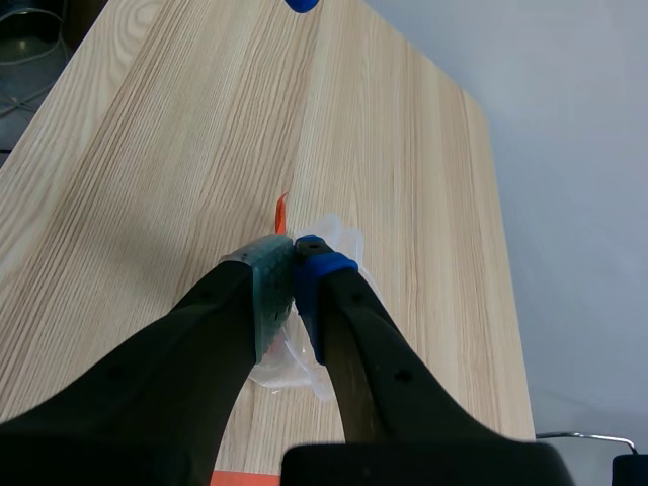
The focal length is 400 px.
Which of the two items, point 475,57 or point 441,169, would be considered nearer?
point 441,169

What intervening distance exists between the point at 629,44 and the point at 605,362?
0.71 meters

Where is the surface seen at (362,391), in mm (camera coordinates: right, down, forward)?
(6, 27, 70)

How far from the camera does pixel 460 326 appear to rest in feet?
1.58

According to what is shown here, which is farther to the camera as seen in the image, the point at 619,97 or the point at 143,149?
the point at 619,97

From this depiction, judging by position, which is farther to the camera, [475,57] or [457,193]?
[475,57]

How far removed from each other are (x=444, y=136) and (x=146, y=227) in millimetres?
494

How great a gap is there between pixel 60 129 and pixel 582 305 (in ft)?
3.31

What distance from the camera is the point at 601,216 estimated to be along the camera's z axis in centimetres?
77.5

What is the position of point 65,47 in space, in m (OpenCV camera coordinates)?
(-0.695, -0.508, 1.024)

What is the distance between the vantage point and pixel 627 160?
705 millimetres

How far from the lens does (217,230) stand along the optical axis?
0.32 metres

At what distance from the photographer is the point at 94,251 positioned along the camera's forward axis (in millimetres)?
262

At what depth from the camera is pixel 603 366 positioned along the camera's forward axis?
94.5 cm

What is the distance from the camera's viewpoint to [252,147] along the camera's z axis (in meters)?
0.38

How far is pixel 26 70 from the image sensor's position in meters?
0.97

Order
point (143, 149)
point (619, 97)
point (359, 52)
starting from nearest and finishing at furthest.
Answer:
point (143, 149) < point (359, 52) < point (619, 97)

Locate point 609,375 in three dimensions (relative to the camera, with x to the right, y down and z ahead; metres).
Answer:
(0.677, 0.327, 0.950)

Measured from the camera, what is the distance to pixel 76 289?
24.8 centimetres

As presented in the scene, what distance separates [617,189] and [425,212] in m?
0.47

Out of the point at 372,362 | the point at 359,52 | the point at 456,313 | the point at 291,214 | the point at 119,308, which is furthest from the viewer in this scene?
the point at 359,52

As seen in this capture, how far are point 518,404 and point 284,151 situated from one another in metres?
0.43

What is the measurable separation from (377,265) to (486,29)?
536 millimetres
